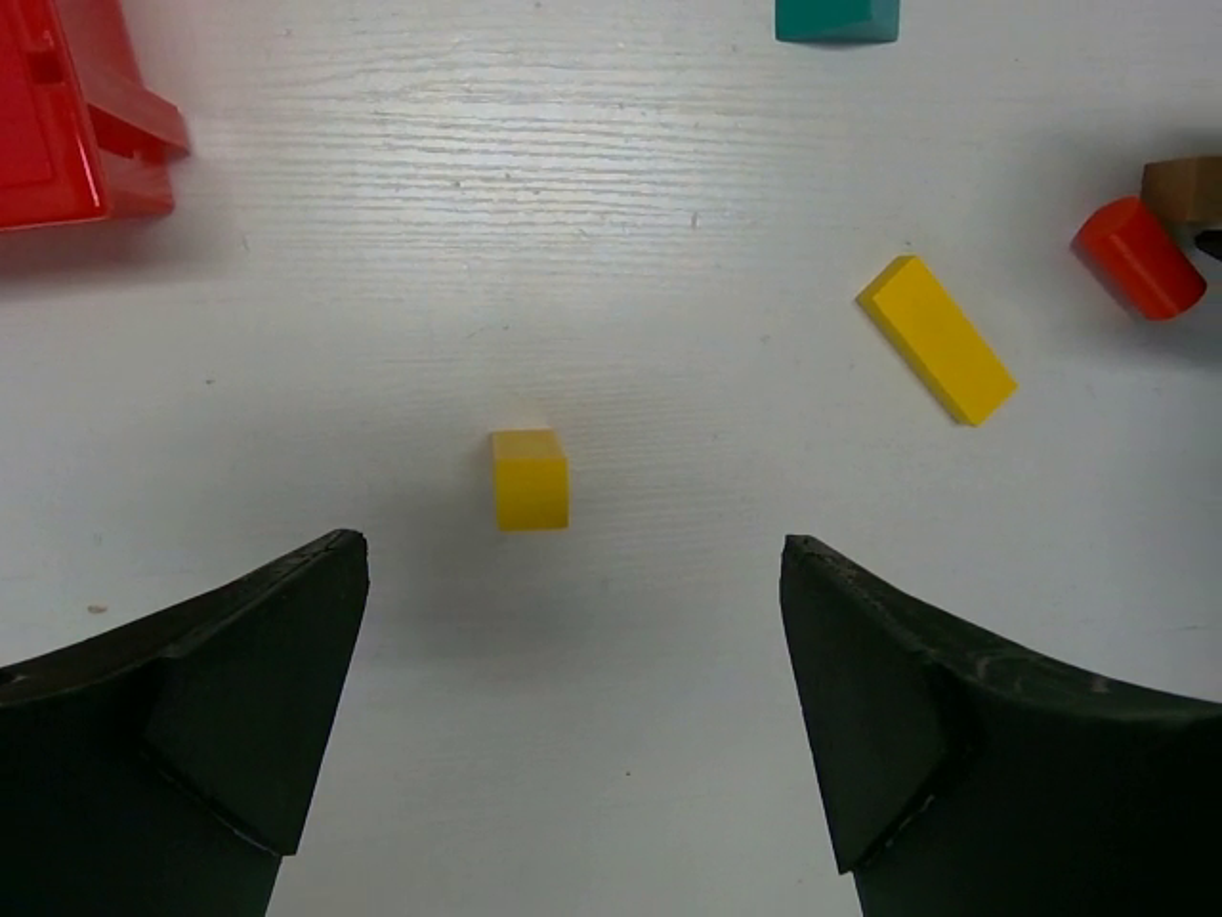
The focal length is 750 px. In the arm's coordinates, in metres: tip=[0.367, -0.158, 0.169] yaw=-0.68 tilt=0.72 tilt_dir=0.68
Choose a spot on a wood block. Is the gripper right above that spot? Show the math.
Wood block: pixel (1180, 190)
Spot straight below the gripper: (524, 460)
Error right in the picture ≈ 0.264 m
Error up in the picture ≈ 0.099 m
Picture right, in the arm's axes = (cos(yaw), sin(yaw)) = (cos(-0.68), sin(-0.68)) = (0.778, -0.629)
Picture up, in the arm's axes = (-sin(yaw), cos(yaw)) = (0.629, 0.778)
Move = error right × picture right + error up × picture up = 0.264 × (0.778, -0.629) + 0.099 × (0.629, 0.778) = (0.268, -0.089) m
Target = tip + move = (0.367, -0.158) + (0.268, -0.089) = (0.635, -0.247) m
Length of the move = √(0.268² + (-0.089)²) = 0.282 m
Lined up (within 0.02 m)? 0.282 ≥ 0.02, so no
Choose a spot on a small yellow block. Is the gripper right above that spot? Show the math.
Small yellow block: pixel (905, 300)
Spot straight below the gripper: (524, 460)
Error right in the picture ≈ 0.154 m
Error up in the picture ≈ 0.055 m
Picture right, in the arm's axes = (cos(yaw), sin(yaw)) = (cos(-0.68), sin(-0.68)) = (0.778, -0.629)
Picture up, in the arm's axes = (-sin(yaw), cos(yaw)) = (0.629, 0.778)
Move = error right × picture right + error up × picture up = 0.154 × (0.778, -0.629) + 0.055 × (0.629, 0.778) = (0.154, -0.054) m
Target = tip + move = (0.367, -0.158) + (0.154, -0.054) = (0.521, -0.212) m
Length of the move = √(0.154² + (-0.054)²) = 0.163 m
Lined up (within 0.02 m)? 0.163 ≥ 0.02, so no
